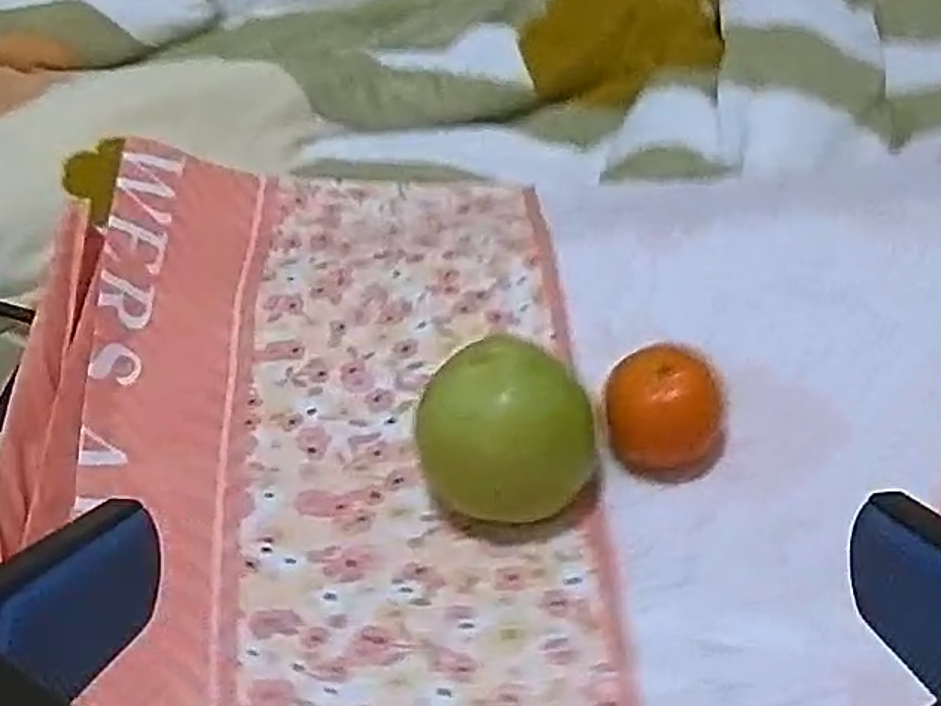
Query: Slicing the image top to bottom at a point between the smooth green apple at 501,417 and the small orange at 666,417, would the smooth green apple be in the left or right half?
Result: left
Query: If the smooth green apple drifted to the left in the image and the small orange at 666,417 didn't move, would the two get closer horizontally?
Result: no
